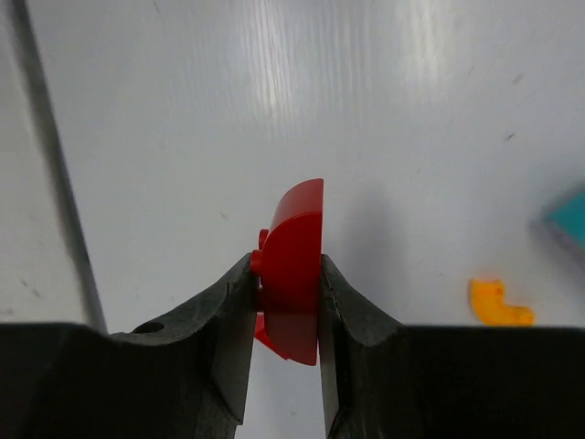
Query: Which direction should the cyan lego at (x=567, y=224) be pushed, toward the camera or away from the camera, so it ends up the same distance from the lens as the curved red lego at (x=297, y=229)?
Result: Toward the camera
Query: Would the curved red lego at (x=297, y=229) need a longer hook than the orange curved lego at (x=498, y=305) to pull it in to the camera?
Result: No
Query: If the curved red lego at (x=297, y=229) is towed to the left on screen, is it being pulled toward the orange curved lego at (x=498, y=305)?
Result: No
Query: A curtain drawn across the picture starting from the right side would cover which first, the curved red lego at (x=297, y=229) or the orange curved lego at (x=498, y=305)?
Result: The orange curved lego
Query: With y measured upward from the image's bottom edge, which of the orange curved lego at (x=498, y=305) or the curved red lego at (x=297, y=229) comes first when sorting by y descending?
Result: The curved red lego
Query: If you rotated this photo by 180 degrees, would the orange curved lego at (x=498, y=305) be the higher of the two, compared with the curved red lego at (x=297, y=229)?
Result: Yes
